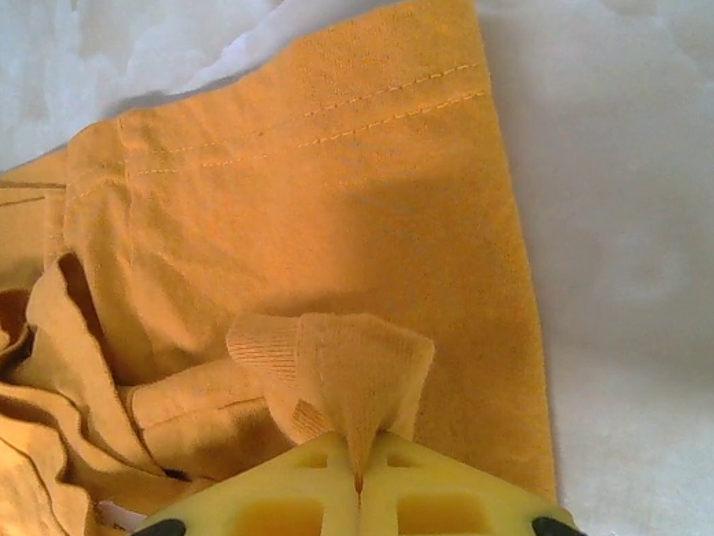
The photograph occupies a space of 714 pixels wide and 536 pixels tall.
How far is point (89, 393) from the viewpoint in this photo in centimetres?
16.1

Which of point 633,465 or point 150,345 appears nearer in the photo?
point 633,465

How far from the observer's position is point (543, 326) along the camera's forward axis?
118mm

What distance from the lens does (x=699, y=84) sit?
0.10m

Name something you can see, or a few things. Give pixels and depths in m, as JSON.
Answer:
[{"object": "t-shirt", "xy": [324, 226], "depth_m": 0.126}]

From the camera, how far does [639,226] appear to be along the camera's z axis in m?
0.11

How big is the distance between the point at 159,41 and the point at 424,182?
0.11 meters

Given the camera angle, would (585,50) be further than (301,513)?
Yes

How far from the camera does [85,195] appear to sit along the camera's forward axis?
0.16 m

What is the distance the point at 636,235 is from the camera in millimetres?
107

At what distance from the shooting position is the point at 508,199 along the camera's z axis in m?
0.11

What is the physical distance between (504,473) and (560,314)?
1.41 inches

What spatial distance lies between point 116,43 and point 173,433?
13.1cm

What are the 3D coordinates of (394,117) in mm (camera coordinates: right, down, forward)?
(8, -33, 117)

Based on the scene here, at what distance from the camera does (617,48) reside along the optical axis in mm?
105

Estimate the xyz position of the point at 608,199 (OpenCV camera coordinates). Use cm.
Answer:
(5.1, -1.4, 10.9)

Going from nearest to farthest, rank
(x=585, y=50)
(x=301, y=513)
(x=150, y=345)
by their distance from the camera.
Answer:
1. (x=301, y=513)
2. (x=585, y=50)
3. (x=150, y=345)

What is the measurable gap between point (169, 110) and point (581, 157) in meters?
0.11
